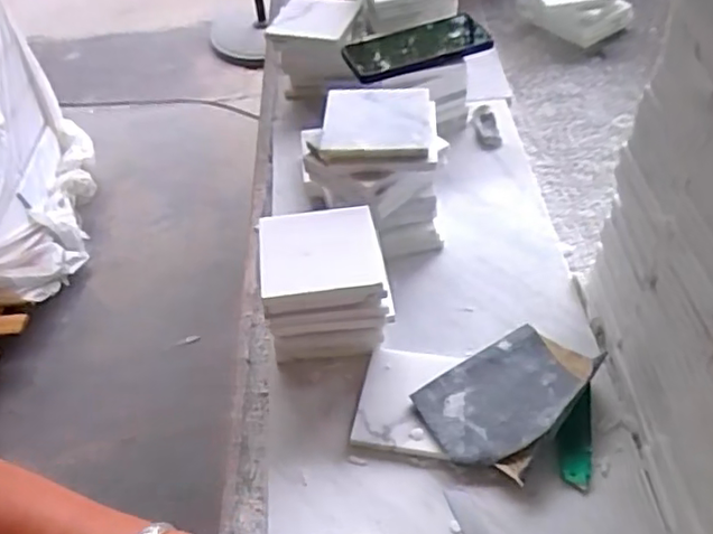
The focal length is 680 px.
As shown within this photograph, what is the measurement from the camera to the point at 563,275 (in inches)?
27.50

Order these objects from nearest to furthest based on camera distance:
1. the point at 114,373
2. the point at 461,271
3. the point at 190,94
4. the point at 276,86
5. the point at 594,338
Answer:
the point at 594,338 → the point at 461,271 → the point at 276,86 → the point at 114,373 → the point at 190,94

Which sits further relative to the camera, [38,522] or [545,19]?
[545,19]

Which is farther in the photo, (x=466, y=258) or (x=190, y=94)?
(x=190, y=94)

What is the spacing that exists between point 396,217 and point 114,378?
3.898ft

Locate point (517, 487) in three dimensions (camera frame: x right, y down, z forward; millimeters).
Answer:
(128, 177, 523)

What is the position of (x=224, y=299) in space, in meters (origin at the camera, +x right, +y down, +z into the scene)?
(-0.364, 0.099, 1.894)

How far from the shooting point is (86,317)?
188.0cm

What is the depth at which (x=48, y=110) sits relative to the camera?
6.758 ft

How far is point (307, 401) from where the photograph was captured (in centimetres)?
60.3

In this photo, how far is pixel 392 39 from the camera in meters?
0.864

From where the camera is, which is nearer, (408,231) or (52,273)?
(408,231)

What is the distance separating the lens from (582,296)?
0.663 meters

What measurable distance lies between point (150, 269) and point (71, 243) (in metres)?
0.231

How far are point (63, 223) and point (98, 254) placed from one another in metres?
0.183

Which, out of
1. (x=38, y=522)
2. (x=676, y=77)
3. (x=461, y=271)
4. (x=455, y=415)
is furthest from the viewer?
(x=461, y=271)

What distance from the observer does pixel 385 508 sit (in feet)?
1.707

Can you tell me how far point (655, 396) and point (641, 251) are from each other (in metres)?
0.118

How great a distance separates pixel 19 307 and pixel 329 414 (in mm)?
1403

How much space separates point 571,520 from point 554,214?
38.0 centimetres

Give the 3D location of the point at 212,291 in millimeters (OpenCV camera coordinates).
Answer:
(-406, 79, 1932)

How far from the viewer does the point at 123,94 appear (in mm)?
2593

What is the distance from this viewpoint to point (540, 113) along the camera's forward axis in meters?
0.923
